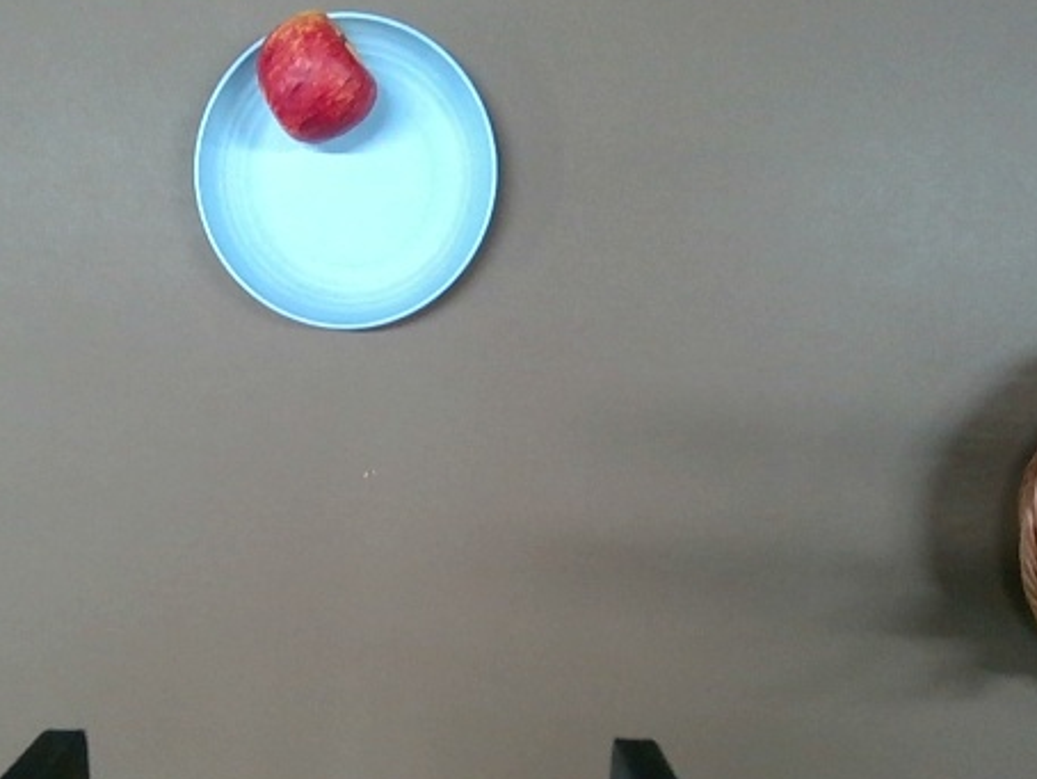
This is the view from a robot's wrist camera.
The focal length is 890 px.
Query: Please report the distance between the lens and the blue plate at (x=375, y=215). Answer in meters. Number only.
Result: 0.59
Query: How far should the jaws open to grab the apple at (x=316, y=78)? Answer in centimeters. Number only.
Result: 6
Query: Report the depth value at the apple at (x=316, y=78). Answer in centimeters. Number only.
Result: 52
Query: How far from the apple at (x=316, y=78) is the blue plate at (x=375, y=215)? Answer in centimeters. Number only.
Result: 10
